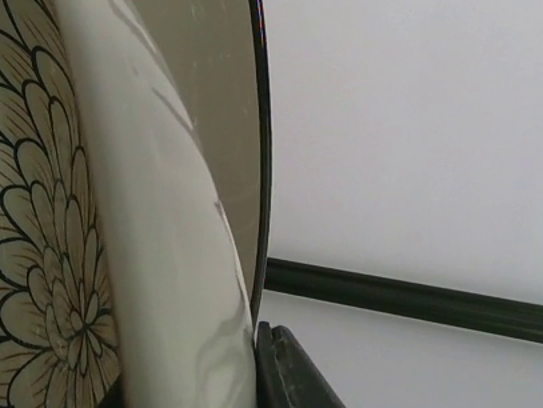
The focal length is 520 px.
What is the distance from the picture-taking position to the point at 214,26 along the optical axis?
0.640 feet

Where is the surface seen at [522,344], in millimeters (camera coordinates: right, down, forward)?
(266, 149, 599)

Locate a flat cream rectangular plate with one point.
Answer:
[187, 48]

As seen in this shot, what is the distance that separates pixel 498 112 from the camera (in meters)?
0.503

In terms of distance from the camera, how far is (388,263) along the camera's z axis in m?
0.628

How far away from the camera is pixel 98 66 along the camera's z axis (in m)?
0.066

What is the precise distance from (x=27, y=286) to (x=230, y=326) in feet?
0.408

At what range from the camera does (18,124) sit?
15.6cm

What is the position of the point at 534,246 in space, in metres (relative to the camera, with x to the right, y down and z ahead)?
(0.268, 0.042, 0.569)

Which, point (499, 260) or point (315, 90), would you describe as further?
point (499, 260)

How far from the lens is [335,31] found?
49.5 centimetres

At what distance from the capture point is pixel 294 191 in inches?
23.90

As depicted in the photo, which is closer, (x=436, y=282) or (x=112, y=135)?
(x=112, y=135)

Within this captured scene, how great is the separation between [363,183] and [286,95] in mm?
128

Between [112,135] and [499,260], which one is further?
[499,260]

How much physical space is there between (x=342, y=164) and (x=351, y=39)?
13.7 centimetres

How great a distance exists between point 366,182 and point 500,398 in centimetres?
24.5

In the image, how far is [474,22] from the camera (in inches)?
18.23
